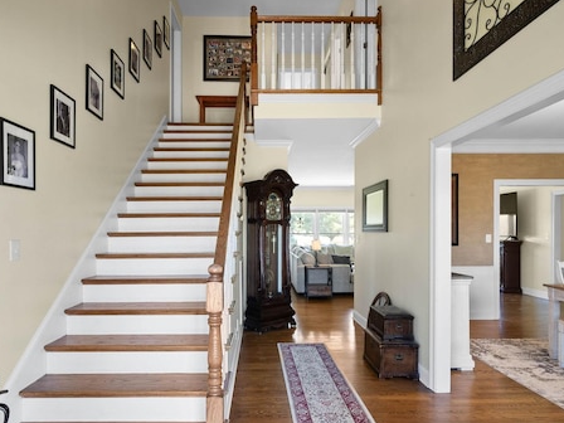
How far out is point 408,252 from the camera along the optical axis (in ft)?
11.8

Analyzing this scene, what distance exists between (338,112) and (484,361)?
2.91 meters

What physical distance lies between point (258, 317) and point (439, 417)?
2567mm

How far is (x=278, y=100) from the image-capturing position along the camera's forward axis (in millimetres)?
4329

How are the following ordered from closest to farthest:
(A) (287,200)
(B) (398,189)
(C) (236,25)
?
(B) (398,189)
(A) (287,200)
(C) (236,25)

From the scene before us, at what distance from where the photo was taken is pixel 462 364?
3.58 m

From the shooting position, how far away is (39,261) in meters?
2.42

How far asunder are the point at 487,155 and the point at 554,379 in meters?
3.44

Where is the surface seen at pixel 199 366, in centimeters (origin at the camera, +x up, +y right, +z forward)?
(-99, -52, 244)

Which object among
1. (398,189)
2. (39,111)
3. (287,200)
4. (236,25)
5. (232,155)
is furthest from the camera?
(236,25)

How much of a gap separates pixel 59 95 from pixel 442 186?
286cm

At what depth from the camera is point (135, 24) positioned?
4463 mm

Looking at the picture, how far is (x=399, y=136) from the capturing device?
3.86 m

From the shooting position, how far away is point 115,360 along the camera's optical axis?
7.90 feet

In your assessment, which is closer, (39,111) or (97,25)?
(39,111)

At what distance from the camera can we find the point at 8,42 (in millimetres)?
2157

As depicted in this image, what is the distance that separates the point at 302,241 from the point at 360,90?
25.9ft

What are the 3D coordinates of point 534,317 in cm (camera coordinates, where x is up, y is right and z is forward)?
(-158, 371, 590)

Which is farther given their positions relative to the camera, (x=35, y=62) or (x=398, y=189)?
(x=398, y=189)

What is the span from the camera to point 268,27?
7360 mm

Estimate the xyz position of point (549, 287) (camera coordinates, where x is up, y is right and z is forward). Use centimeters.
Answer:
(-75, 260, 392)

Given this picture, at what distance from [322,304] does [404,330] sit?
353cm

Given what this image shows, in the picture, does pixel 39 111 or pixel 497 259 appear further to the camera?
pixel 497 259
